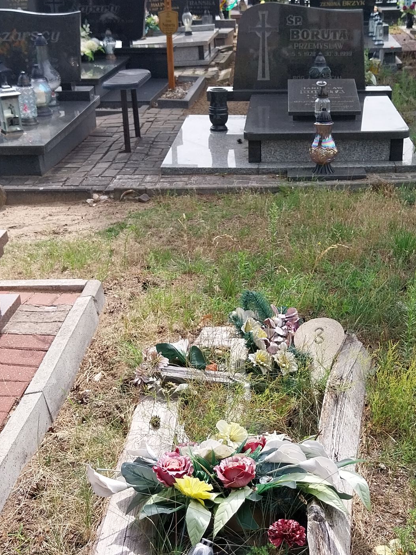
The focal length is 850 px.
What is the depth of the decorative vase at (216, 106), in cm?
668.5
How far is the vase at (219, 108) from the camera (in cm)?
668.5
